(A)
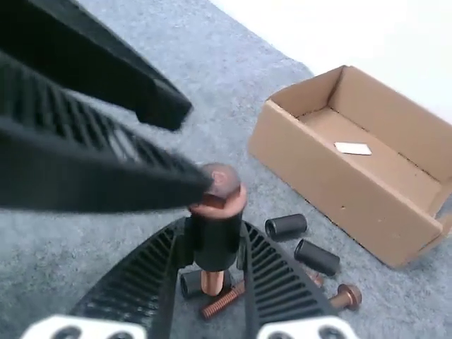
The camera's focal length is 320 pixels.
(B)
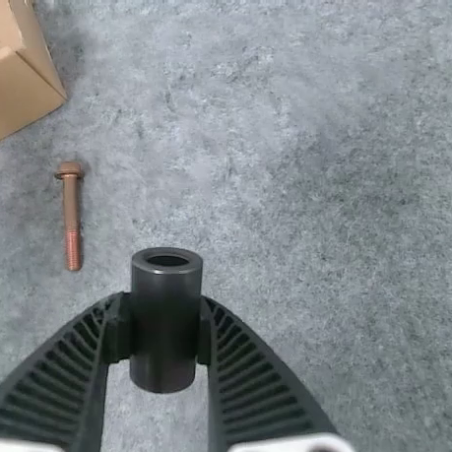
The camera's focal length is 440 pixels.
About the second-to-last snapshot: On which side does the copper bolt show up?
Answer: right
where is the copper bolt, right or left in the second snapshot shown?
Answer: left
